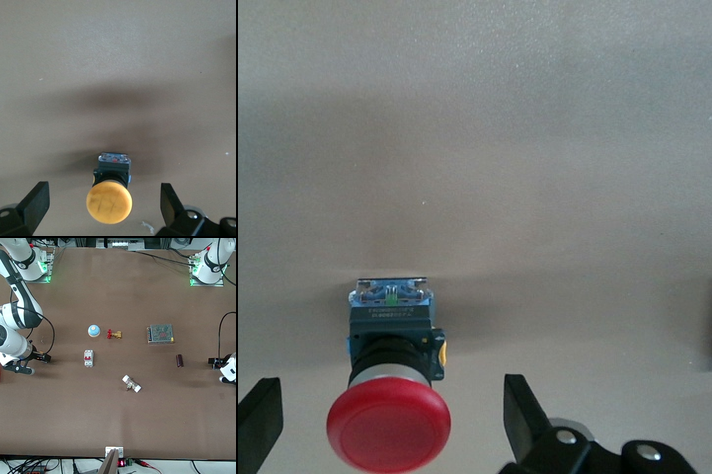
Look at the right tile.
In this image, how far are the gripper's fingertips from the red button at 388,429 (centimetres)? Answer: 4.0cm
